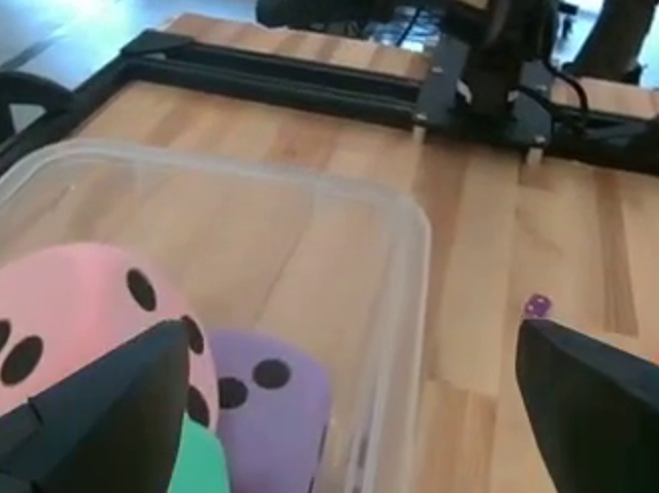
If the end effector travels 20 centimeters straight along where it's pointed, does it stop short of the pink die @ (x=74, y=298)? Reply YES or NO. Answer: NO
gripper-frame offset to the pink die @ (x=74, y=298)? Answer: left 8.5 centimeters, then down 3.6 centimeters, then forward 9.4 centimeters
